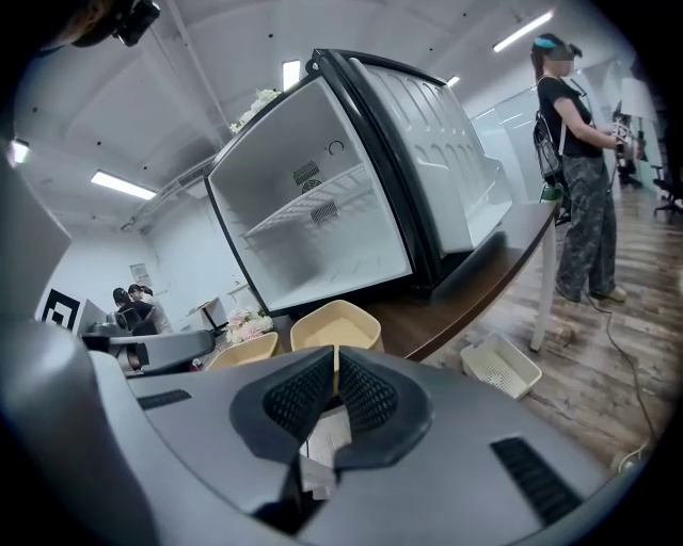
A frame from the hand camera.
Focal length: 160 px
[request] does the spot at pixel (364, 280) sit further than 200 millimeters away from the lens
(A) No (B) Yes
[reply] B
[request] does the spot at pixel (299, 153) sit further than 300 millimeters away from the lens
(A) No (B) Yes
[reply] B
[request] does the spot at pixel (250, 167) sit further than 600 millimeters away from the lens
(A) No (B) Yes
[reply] A
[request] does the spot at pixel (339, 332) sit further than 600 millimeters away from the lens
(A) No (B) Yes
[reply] A
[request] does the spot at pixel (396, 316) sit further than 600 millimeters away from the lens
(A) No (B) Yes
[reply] A
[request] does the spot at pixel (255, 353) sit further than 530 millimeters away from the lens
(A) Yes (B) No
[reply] B
